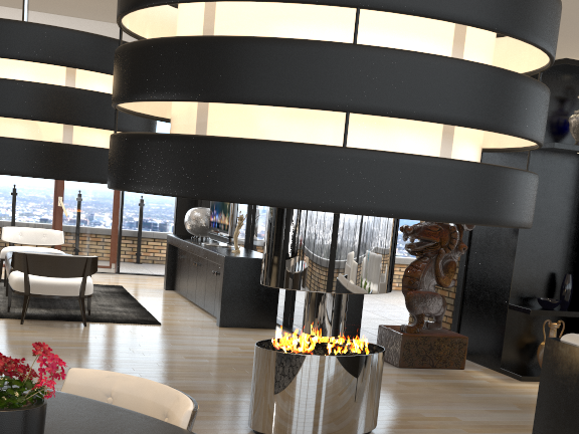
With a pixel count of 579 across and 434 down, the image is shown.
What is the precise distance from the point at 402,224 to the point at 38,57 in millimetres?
7098

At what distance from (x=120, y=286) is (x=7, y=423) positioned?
997cm

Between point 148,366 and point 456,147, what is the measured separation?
610 centimetres

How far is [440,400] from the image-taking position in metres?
6.57

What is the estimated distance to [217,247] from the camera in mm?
10258

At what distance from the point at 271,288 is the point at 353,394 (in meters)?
4.17

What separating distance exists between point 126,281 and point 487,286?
5860 mm

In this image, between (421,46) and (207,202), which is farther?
(207,202)

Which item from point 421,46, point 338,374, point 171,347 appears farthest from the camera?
point 171,347

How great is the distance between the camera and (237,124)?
989mm

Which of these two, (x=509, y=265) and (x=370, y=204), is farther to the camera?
(x=509, y=265)

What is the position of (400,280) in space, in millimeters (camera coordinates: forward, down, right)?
(8536, 614, 1069)

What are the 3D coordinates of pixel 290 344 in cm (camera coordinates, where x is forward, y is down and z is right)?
(515, 74, 0)

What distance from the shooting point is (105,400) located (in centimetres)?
282

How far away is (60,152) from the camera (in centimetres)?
161

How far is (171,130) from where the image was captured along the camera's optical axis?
110cm

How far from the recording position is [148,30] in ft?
4.08

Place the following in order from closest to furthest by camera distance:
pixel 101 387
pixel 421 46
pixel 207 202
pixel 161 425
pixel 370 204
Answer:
1. pixel 370 204
2. pixel 421 46
3. pixel 161 425
4. pixel 101 387
5. pixel 207 202

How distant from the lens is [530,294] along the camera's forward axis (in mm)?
8006

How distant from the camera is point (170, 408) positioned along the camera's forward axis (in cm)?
263

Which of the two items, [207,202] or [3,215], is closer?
[207,202]

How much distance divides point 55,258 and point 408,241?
3312 millimetres

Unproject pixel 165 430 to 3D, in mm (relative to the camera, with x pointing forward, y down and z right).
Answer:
(2348, 575, -337)
